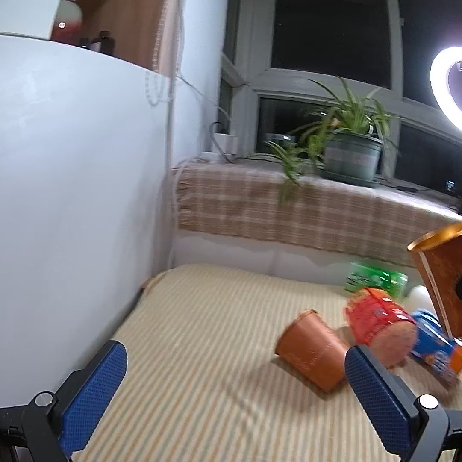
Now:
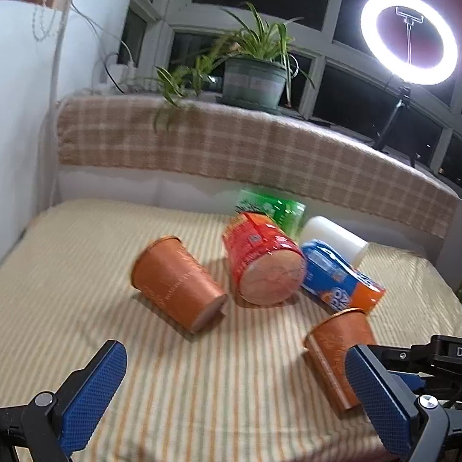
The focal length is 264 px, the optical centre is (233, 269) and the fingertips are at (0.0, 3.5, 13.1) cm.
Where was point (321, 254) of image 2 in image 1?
[425, 321]
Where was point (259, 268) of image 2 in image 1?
[382, 337]
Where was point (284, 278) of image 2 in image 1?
[399, 345]
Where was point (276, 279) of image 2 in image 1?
[393, 346]
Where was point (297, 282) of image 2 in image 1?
[408, 348]
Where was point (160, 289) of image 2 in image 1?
[306, 356]
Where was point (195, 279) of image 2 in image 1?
[336, 348]
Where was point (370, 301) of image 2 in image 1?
out of view
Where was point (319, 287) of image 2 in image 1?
[424, 350]
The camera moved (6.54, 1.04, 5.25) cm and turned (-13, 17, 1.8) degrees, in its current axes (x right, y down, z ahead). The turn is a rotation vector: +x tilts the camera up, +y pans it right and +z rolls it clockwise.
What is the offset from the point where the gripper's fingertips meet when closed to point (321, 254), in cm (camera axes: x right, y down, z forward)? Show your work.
In image 1: (425, 321)
Lens distortion: too large to triangulate
Estimated depth ≈ 31.8 cm
Right of the camera ≈ 11.0 cm
Down from the camera ≈ -1.9 cm
Offset = (right, down, depth) − fingertips = (11.0, -1.9, 31.8) − (0.0, 3.5, 13.1) = (11.0, -5.4, 18.7) cm
Between the fingers? no
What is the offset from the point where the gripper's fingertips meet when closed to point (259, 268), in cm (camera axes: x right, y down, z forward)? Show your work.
In image 1: (382, 337)
Lens distortion: too large to triangulate
Estimated depth ≈ 27.3 cm
Right of the camera = (x − centre x) × depth ÷ focal length = (259 − 233) × 27.3 ÷ 264 = 2.7 cm
Down from the camera = (y − centre y) × depth ÷ focal length = (268 − 269) × 27.3 ÷ 264 = -0.1 cm
Offset = (right, down, depth) − fingertips = (2.7, -0.1, 27.3) − (0.0, 3.5, 13.1) = (2.7, -3.6, 14.2) cm
Between the fingers? no
